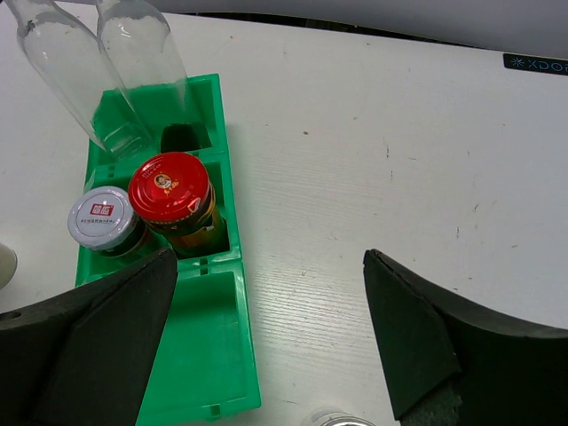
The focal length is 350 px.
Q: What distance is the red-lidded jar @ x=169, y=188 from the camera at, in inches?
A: Its depth is about 11.0 inches.
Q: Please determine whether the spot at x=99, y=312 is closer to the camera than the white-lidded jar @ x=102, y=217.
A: Yes.
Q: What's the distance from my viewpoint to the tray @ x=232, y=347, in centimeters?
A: Roughly 35.3 centimeters from the viewpoint.
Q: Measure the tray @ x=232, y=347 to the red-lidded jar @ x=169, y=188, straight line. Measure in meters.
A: Roughly 0.177 meters.
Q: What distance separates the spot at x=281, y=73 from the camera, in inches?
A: Depth: 20.8 inches.
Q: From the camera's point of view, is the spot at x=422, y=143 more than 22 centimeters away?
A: Yes.
